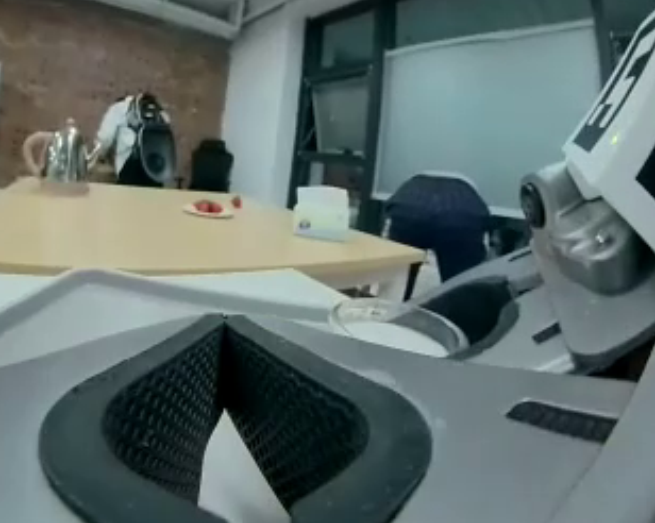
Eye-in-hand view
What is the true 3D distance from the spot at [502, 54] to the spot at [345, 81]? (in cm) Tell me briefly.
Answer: That's roughly 146 centimeters.
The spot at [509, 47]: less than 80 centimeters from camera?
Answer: no
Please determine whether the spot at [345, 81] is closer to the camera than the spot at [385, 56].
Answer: no
